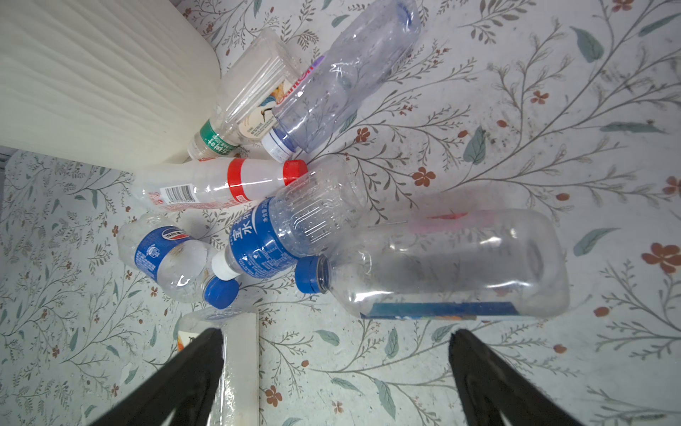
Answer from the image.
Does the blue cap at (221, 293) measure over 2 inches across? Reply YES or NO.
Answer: NO
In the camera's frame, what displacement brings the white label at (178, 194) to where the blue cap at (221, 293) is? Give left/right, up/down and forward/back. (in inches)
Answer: right by 2.1, down by 3.7 and back by 0.7
